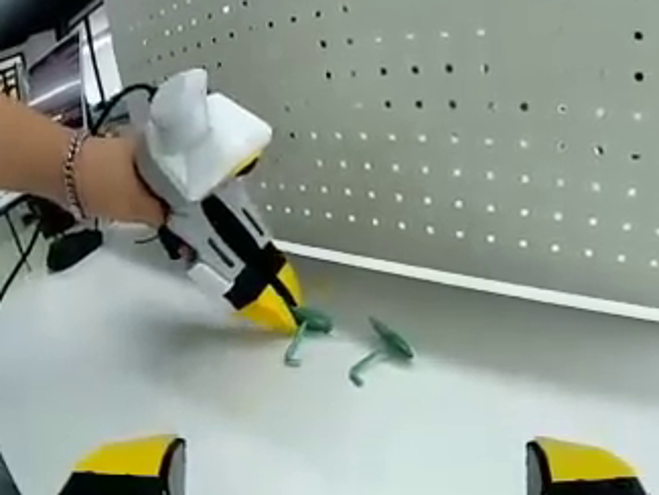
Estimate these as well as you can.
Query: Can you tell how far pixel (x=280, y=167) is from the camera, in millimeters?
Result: 409 millimeters.
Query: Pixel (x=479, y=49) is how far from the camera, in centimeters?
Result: 24.9 centimeters.
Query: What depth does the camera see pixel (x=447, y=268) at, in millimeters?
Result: 354 millimeters.
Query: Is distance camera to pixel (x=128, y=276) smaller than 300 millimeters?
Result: No.
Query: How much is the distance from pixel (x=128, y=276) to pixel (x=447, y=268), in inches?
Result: 14.3 inches.
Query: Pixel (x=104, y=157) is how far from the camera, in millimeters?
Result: 264 millimeters.
